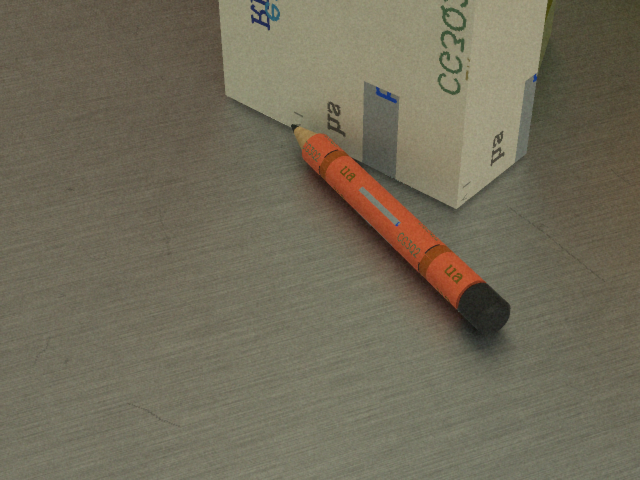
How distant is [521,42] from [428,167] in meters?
0.044

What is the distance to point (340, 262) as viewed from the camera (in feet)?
1.000

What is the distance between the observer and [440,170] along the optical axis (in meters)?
0.318

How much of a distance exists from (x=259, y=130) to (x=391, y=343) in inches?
4.14

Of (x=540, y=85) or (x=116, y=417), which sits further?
(x=540, y=85)

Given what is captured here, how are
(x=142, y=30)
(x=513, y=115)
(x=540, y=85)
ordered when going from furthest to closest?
(x=142, y=30), (x=540, y=85), (x=513, y=115)

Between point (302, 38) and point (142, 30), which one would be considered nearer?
point (302, 38)

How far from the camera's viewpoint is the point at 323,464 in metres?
0.250

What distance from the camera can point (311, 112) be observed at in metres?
0.345

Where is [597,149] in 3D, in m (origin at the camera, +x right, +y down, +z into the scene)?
(0.088, -0.029, 0.346)

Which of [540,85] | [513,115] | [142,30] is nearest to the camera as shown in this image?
[513,115]

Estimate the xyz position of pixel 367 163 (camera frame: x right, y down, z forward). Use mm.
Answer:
(15, -24, 339)

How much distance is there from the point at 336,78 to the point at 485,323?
95mm

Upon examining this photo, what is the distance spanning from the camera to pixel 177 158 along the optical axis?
0.344m

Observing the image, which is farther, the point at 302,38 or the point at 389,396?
the point at 302,38

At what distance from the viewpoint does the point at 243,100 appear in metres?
0.366

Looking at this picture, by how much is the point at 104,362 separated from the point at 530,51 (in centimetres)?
14.9

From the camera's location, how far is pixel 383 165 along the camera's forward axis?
33.4 centimetres

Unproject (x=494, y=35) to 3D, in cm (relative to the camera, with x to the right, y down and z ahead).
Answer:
(4.7, -5.5, 29.4)

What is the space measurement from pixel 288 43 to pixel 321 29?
0.055ft

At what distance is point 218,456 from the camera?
25.2 cm

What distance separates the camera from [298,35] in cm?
33.1

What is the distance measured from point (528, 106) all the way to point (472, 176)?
0.030 meters
